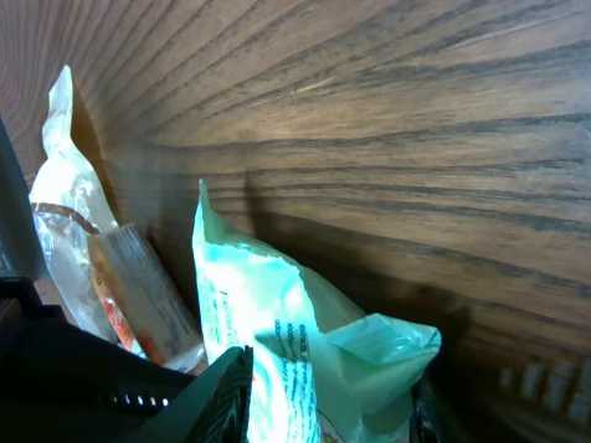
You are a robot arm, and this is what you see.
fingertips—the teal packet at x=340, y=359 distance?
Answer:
Roughly 0.015 m.
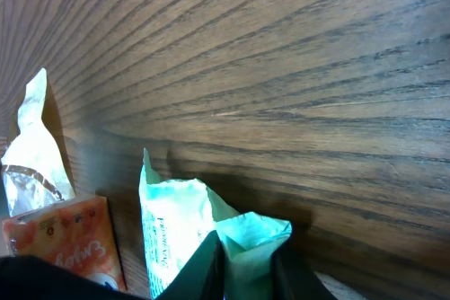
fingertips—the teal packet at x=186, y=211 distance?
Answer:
Roughly 0.025 m.
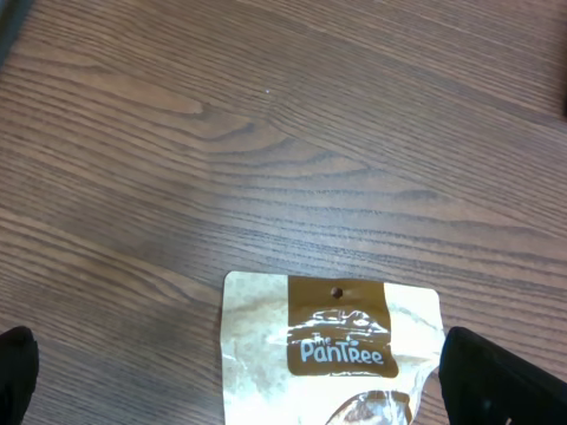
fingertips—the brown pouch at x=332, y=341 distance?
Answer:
Roughly 0.171 m.
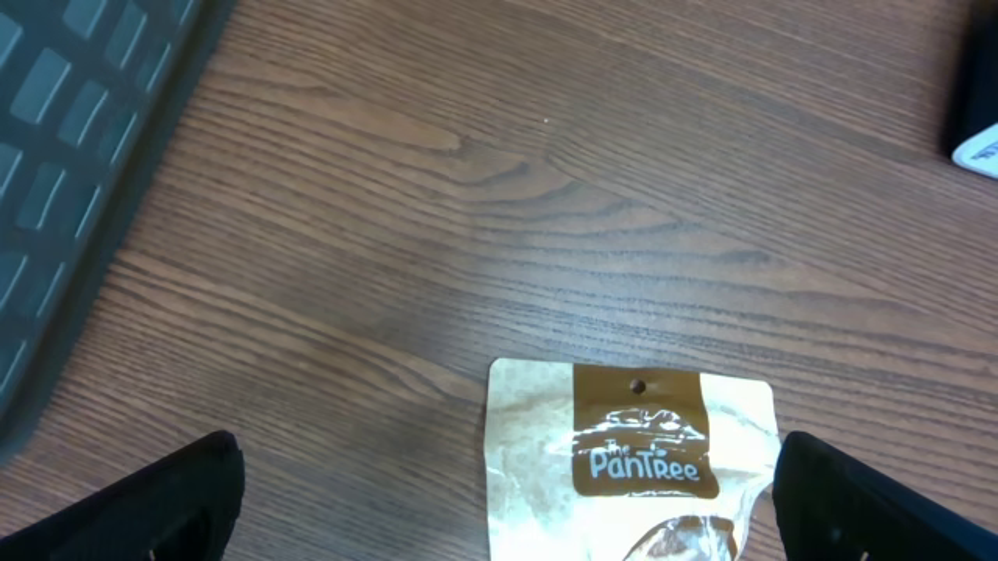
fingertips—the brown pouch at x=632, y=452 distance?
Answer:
Roughly 0.171 m.
